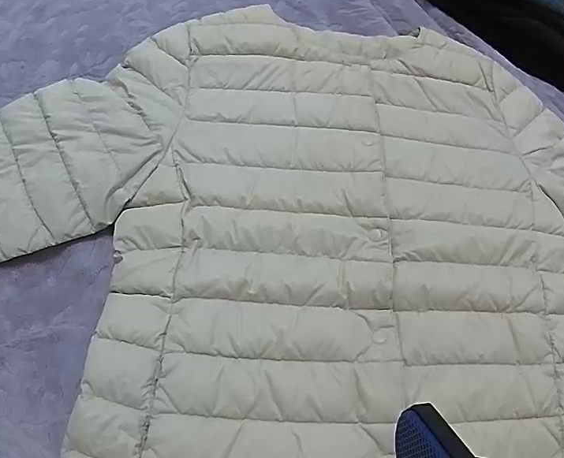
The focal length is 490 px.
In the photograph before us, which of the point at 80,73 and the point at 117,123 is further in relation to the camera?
the point at 80,73

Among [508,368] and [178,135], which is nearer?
[508,368]

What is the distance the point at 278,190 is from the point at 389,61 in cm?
20.5

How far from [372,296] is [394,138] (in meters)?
0.160

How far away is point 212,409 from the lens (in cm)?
30.5

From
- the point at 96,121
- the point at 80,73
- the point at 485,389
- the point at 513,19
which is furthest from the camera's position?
the point at 513,19

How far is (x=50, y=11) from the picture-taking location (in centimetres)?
52.3

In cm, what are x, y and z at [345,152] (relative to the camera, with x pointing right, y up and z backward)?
(5.7, 6.7, -42.4)

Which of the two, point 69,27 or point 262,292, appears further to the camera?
point 69,27

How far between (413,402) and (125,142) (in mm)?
314

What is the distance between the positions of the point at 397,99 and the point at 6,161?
376mm

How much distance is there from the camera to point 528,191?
1.426 feet

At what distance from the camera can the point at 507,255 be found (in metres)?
0.390

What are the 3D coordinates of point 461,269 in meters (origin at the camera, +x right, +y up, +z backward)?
(0.148, -0.031, -0.378)

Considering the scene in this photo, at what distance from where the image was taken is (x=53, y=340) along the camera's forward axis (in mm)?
337

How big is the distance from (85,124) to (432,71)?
0.353 m

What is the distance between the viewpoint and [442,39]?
505 mm

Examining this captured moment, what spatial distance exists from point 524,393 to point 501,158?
22.7cm

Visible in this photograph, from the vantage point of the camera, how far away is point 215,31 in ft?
1.527

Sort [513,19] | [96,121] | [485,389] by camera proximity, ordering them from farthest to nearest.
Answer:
[513,19] → [96,121] → [485,389]

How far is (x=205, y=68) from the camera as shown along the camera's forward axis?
1.484 ft

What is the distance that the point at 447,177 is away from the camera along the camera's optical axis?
16.92 inches

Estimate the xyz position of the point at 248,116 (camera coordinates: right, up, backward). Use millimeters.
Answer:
(-28, 102, -433)
